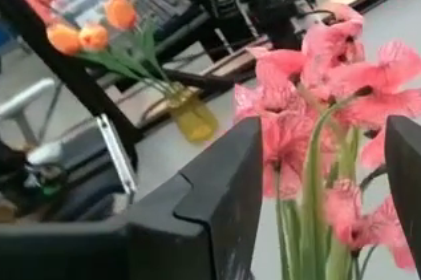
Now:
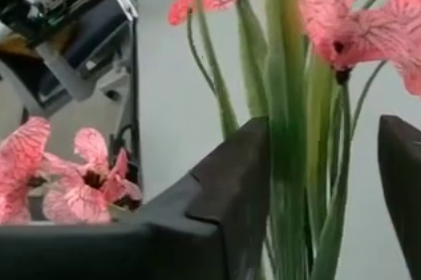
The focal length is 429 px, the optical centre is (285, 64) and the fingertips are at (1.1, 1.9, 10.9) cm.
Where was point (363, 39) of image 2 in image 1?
[369, 230]
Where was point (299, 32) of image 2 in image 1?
[323, 222]
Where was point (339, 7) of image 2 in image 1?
[355, 210]
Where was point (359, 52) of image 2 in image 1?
[366, 238]
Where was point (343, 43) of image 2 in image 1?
[356, 232]
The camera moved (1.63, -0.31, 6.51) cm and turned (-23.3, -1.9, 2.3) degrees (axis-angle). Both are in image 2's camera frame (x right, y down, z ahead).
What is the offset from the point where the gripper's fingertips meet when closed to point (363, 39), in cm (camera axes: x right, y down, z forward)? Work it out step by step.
Same point in image 1: (369, 230)
Lens distortion: small, but the point shifts too little to triangulate reliably
Estimated depth ≈ 11.0 cm
Right of the camera = (x − centre x) × depth / focal length = (363 − 285) × 11.0 / 429 = 2.0 cm
Down from the camera = (y − centre y) × depth / focal length = (39 − 64) × 11.0 / 429 = -0.6 cm
Offset = (right, down, depth) − fingertips = (2.0, -0.6, 11.0) − (1.1, 1.9, 10.9) = (0.9, -2.5, 0.1) cm
If I closed now, would that point be between the fingertips? no
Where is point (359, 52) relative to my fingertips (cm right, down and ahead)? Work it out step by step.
Same point in image 1: (366, 238)
Lens distortion: small, but the point shifts too little to triangulate reliably
Estimated depth ≈ 11.1 cm
Right of the camera = (x − centre x) × depth / focal length = (359 − 285) × 11.1 / 429 = 1.9 cm
Down from the camera = (y − centre y) × depth / focal length = (52 − 64) × 11.1 / 429 = -0.3 cm
Offset = (right, down, depth) − fingertips = (1.9, -0.3, 11.1) − (1.1, 1.9, 10.9) = (0.8, -2.2, 0.2) cm
If I closed now, would that point be between the fingertips? no
